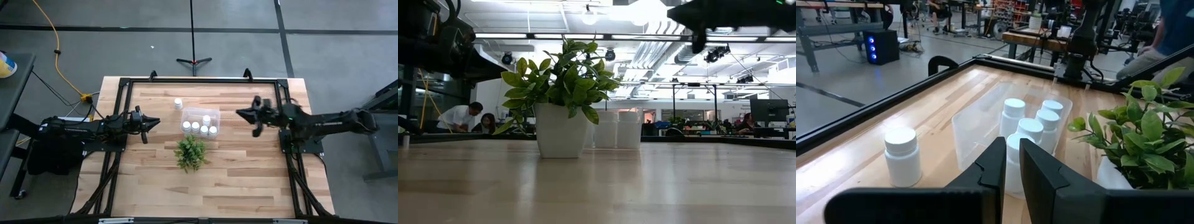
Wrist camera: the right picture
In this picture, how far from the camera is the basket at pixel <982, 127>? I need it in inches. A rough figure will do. 16in
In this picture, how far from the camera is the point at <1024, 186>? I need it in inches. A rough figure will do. 4in
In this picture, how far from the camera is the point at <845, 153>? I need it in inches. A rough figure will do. 12in
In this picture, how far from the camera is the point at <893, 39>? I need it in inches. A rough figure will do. 130in
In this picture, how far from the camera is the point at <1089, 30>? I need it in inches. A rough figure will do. 25in
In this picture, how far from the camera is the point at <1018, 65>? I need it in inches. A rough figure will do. 31in
